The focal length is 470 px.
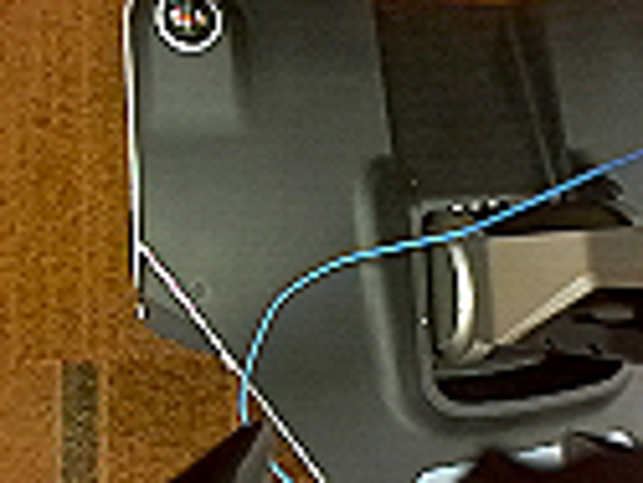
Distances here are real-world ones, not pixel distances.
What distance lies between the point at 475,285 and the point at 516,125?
0.772ft

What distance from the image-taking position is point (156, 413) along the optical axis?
661mm

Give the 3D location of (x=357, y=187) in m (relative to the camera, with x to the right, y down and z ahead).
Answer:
(0.033, -0.049, 0.419)

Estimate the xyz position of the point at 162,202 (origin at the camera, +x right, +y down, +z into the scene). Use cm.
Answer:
(-13.3, -3.2, 39.7)

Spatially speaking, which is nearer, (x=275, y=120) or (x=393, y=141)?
(x=275, y=120)

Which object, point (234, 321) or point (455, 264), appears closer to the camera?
point (455, 264)

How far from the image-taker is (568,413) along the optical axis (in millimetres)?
426

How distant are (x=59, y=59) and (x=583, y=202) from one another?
2.195ft

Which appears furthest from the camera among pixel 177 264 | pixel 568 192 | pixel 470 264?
pixel 568 192

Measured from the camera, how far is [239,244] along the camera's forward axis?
40.6 cm

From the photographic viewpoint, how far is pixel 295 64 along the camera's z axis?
42.7cm

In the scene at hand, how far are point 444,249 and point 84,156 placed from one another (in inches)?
20.67

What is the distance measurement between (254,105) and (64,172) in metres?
0.369

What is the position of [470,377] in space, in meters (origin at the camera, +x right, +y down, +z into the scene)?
(0.136, 0.124, 0.420)

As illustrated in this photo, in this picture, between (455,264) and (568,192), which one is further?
(568,192)

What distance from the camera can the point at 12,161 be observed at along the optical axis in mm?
635

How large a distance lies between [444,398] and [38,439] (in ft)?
1.826

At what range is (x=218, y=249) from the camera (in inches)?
15.86

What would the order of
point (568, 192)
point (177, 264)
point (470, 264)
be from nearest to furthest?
point (470, 264) < point (177, 264) < point (568, 192)

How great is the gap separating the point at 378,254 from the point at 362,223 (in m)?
0.032

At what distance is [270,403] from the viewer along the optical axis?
15.49 inches

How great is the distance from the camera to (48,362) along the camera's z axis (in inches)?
25.15

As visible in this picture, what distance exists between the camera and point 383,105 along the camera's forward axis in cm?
43.4
